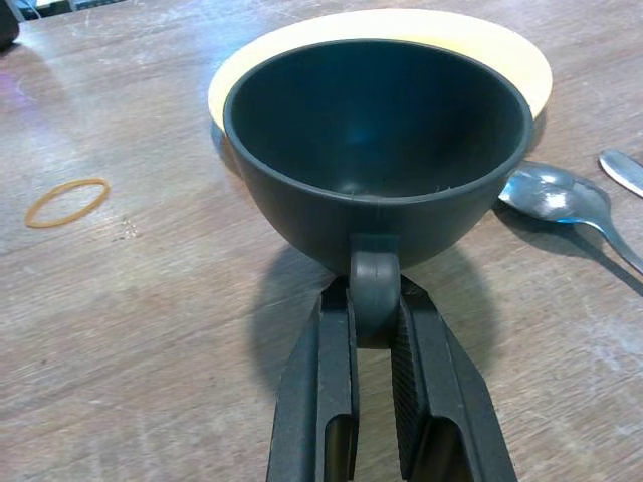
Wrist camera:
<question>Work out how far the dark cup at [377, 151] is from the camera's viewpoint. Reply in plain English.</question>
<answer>That's 6.7 inches.</answer>
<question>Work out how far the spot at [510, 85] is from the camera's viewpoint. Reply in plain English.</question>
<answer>That's 4.9 inches.</answer>
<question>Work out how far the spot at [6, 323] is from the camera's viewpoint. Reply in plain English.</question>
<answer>That's 7.0 inches.</answer>
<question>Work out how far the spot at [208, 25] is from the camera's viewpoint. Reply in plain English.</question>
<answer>That's 16.8 inches.</answer>
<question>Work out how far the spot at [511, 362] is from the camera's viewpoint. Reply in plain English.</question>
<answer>That's 5.8 inches.</answer>
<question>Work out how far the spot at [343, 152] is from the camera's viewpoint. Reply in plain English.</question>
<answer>That's 6.7 inches.</answer>
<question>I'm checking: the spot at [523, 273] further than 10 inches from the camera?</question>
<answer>No</answer>
